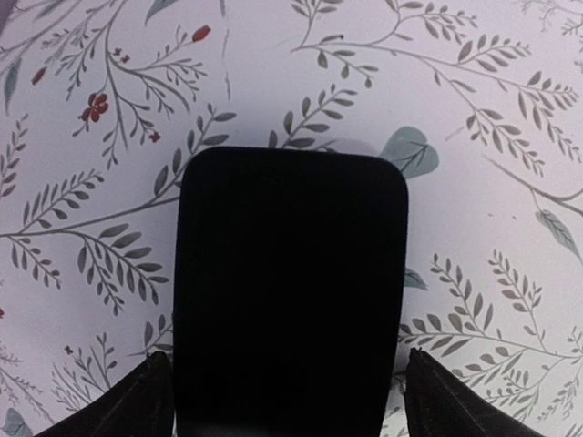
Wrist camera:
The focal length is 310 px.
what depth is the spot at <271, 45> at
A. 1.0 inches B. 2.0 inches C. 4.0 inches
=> C
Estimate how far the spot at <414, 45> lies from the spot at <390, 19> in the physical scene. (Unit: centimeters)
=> 1.5 centimeters.
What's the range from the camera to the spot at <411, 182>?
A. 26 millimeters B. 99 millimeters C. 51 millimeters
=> B
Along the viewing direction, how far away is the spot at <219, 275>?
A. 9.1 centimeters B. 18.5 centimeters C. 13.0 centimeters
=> A
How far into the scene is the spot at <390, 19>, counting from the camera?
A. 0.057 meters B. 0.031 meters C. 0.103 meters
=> C
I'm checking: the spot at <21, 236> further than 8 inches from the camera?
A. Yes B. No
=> B
